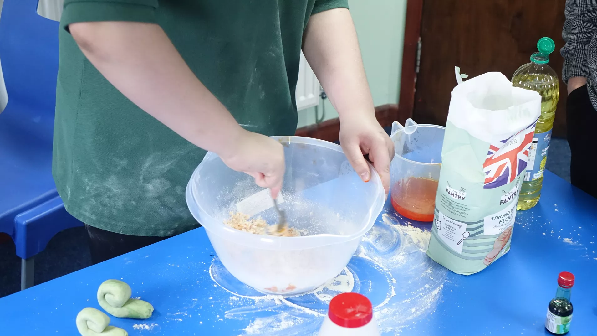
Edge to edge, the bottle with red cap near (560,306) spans 0.028 metres.
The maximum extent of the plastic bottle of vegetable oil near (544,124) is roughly 0.247 metres.
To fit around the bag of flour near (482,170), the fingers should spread 0.100 metres.
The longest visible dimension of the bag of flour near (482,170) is 0.251 metres.
